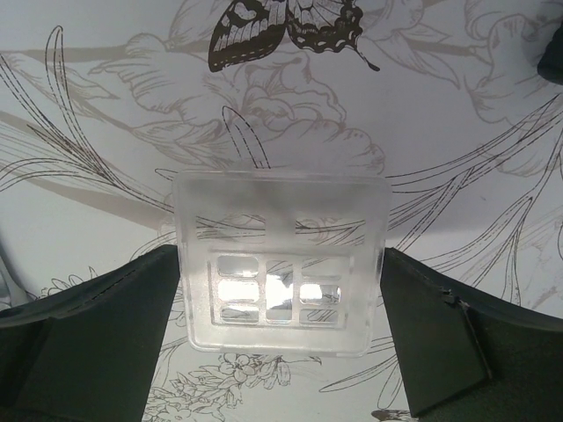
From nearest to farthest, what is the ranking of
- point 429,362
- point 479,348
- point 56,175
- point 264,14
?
point 479,348 < point 429,362 < point 264,14 < point 56,175

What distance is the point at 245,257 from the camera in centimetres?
13.9

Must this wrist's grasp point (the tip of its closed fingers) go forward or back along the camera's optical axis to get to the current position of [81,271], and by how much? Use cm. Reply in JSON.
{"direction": "forward", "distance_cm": 2.5}

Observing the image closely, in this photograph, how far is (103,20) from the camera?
0.132 m

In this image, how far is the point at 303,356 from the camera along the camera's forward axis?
0.617ft

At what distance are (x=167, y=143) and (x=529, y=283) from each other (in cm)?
18.3

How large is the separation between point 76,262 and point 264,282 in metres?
0.100

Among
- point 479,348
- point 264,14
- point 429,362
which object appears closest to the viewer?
point 479,348

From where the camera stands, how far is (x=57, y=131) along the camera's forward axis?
0.486 ft

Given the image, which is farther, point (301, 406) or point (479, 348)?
point (301, 406)

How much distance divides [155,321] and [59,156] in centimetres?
9.0

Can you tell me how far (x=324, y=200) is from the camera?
0.445 feet

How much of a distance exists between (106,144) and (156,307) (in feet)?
0.252

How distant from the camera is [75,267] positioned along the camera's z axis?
17.3 centimetres

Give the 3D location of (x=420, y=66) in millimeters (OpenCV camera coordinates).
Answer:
(53, -57, 134)

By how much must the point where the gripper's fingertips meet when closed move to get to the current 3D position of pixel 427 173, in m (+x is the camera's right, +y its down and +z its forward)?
(0.068, -0.035, 0.001)

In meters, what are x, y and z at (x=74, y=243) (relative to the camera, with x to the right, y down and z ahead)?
(-0.103, 0.015, 0.168)

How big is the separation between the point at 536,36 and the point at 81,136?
0.187 metres

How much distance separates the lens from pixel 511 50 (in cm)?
13.1

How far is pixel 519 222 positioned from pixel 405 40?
0.317 feet

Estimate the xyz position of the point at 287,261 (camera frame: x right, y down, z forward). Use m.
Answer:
(0.001, 0.020, 0.140)

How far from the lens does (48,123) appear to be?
0.483 ft

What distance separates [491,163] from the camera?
0.147 metres

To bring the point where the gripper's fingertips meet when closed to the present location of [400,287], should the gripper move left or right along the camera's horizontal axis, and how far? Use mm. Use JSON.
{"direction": "right", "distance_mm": 48}

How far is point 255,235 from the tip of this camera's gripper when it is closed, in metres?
0.016

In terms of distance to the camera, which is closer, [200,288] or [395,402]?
[200,288]
